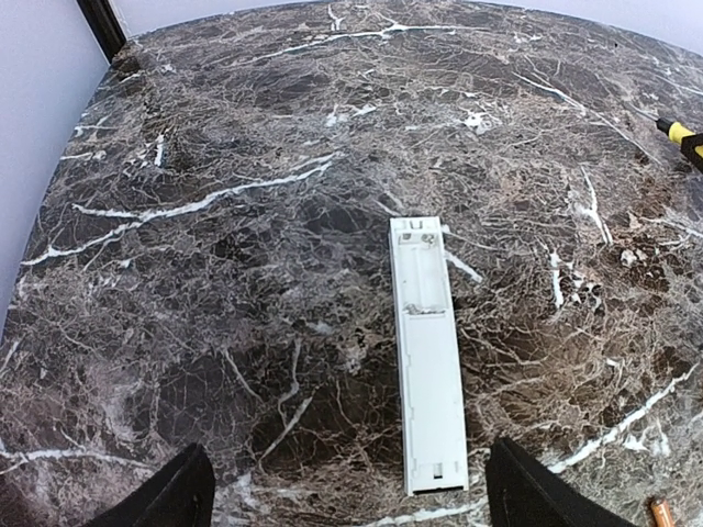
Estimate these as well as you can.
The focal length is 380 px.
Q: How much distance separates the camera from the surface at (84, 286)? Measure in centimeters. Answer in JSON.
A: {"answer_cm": 23.4}
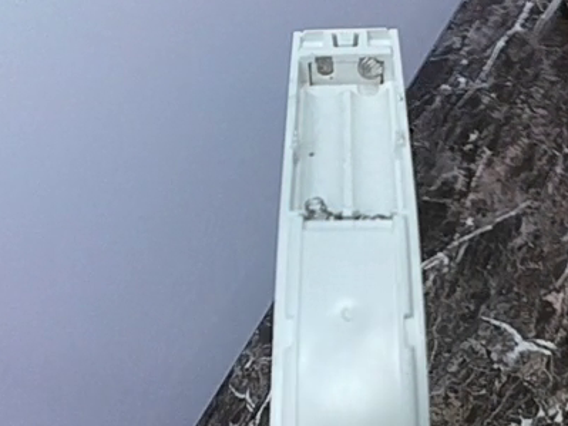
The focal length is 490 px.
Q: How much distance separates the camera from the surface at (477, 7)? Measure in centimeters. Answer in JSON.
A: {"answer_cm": 60.9}
